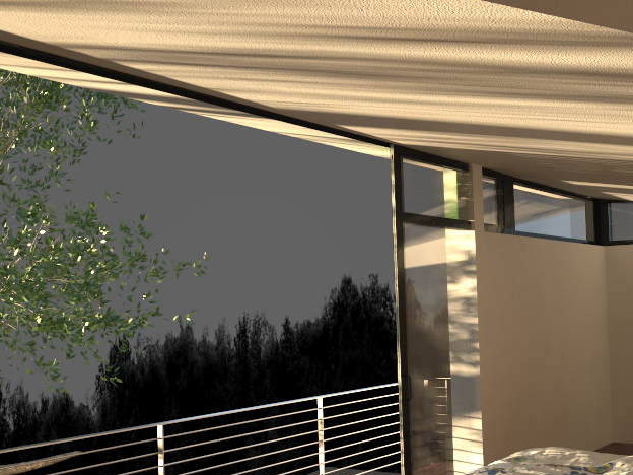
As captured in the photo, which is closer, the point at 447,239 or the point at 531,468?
the point at 531,468

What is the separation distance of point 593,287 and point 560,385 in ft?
4.32

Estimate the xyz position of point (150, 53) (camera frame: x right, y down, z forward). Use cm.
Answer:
(-62, -69, 340)

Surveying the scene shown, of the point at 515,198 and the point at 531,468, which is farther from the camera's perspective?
the point at 515,198

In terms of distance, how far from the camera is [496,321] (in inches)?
269

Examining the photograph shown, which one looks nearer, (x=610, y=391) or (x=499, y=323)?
(x=499, y=323)

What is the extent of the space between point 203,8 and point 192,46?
60cm

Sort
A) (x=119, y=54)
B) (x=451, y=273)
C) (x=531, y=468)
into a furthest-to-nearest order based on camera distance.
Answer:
(x=451, y=273), (x=531, y=468), (x=119, y=54)

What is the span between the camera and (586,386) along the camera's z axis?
8351mm

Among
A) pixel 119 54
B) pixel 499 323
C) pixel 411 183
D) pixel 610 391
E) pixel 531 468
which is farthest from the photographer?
pixel 610 391

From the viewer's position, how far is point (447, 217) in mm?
6352

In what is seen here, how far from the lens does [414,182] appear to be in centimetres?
600

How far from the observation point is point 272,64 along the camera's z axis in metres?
3.37

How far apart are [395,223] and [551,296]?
2.61m

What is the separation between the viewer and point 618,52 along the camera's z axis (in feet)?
8.46

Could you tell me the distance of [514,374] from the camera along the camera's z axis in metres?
7.03

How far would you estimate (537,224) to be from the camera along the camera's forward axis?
25.8 feet

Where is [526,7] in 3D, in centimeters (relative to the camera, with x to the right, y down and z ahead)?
(52, -56, 222)

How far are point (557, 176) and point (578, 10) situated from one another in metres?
4.88

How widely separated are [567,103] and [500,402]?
147 inches

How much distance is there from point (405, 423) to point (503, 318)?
1.64 metres

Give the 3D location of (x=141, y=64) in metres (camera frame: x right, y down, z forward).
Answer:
(-0.71, -0.70, 3.68)

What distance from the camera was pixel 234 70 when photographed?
3.59 meters
